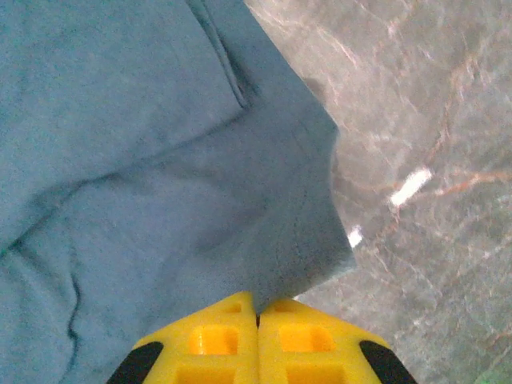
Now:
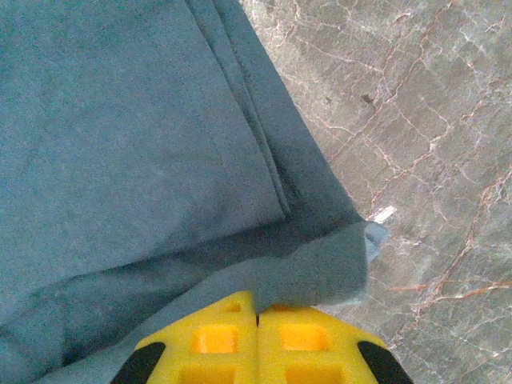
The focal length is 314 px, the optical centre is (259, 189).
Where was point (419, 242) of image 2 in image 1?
[389, 135]
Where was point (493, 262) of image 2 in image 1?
[473, 152]
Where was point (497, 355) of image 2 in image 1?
[489, 255]
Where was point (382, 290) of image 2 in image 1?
[356, 190]
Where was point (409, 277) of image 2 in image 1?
[383, 174]
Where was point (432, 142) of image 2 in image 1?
[391, 28]
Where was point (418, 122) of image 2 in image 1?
[372, 8]
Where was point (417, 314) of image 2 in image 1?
[396, 214]
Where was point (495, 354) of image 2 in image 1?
[487, 253]
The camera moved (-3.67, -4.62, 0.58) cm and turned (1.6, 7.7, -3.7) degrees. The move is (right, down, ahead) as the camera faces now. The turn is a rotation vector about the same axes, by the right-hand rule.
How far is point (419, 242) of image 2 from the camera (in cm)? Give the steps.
Match in image 1: (389, 135)
Lens distortion: small
With the camera's turn undone = (389, 135) rotated by (-1.6, -7.7, 3.7) degrees = (344, 153)
Shift in y = 153 − 242 = -89 px
Pixels from centre = 153 − 189 = -36 px
Depth = (focal length × move down − pixels from centre × move ahead) / shift = (314 × (-4.62) − (-36) × 0.58) / (-89) = (-1450.68 − (-20.88)) / (-89) = -1429.8 / (-89) = 16.1 cm
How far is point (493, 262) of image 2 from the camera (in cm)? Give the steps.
Match in image 1: (473, 152)
Lens distortion: small
With the camera's turn undone = (473, 152) rotated by (-1.6, -7.7, 3.7) degrees = (417, 175)
Shift in y = 175 − 262 = -87 px
Pixels from centre = 175 − 189 = -14 px
Depth = (focal length × move down − pixels from centre × move ahead) / shift = (314 × (-4.62) − (-14) × 0.58) / (-87) = (-1450.68 − (-8.12)) / (-87) = -1442.56 / (-87) = 16.6 cm
